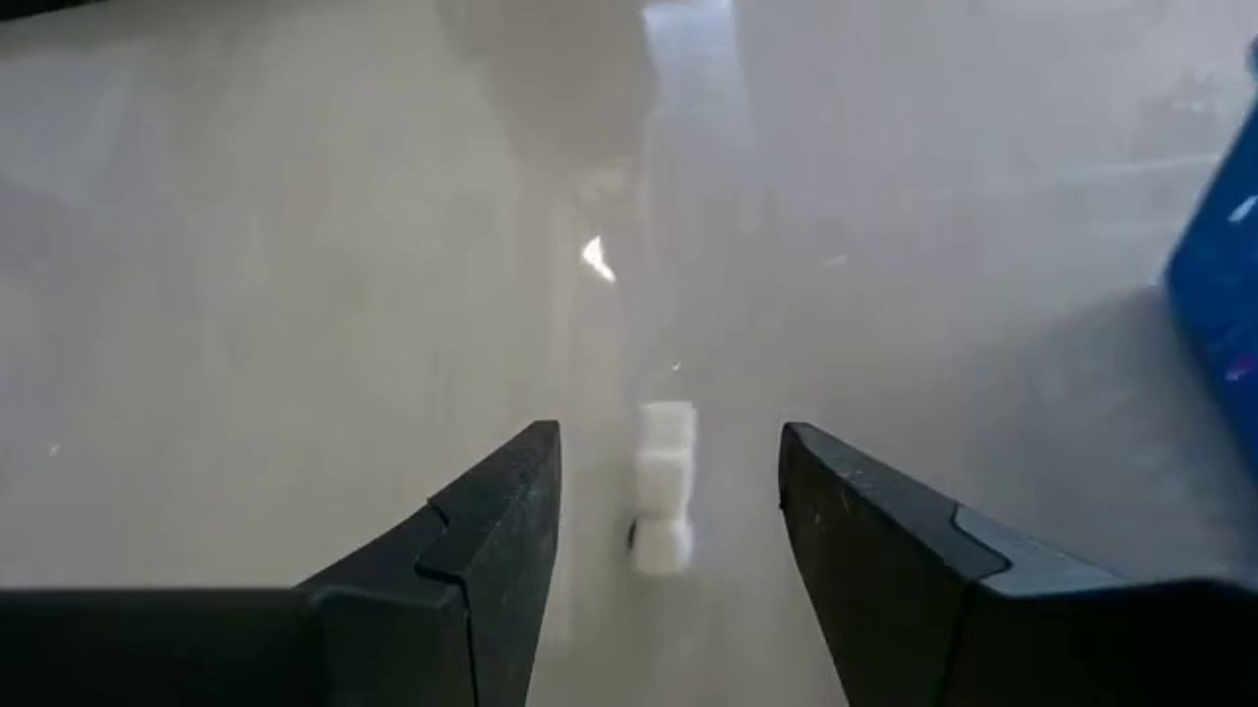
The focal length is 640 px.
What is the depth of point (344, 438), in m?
0.164
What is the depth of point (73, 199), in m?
0.223
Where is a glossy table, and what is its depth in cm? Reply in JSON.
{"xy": [238, 256], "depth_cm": 19.8}
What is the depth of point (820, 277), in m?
0.161
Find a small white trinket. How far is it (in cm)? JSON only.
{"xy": [665, 484], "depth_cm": 14.5}
